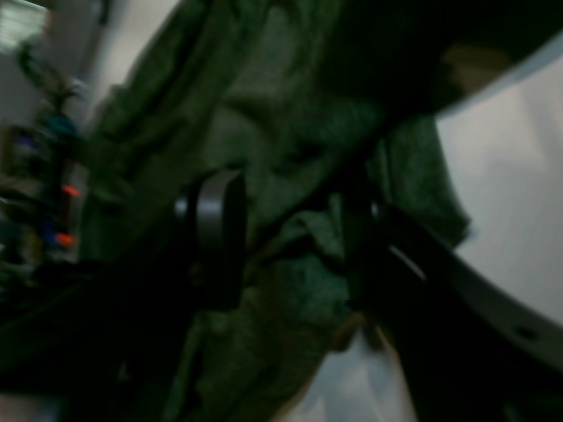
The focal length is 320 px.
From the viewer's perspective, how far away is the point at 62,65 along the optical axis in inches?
25.14

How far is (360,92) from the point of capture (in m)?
0.119

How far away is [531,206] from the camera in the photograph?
84 millimetres

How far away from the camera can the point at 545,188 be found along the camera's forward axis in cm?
8.2

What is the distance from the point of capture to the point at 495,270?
0.293ft

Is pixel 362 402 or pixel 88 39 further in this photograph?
pixel 88 39

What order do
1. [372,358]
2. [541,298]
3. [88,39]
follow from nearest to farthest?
[541,298]
[372,358]
[88,39]

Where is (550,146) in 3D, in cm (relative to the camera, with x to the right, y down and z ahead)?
(7.1, -1.7, 8.2)

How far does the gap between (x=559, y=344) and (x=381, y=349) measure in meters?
0.076

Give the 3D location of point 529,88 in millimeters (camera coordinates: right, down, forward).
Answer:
(69, -34, 86)

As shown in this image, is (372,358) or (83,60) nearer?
(372,358)

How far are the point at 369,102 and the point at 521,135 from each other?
0.049 meters

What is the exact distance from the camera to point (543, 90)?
8.4 centimetres

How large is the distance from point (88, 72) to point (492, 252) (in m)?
0.761

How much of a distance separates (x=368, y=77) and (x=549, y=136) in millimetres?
60

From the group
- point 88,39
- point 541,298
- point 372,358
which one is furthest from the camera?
point 88,39

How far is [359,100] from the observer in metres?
0.118

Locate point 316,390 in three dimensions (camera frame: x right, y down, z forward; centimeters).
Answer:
(1.6, 7.9, 14.2)

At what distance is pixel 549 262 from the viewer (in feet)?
0.261

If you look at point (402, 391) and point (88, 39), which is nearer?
point (402, 391)

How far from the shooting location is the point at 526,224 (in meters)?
0.084

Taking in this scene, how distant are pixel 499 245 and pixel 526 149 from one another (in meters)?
0.028
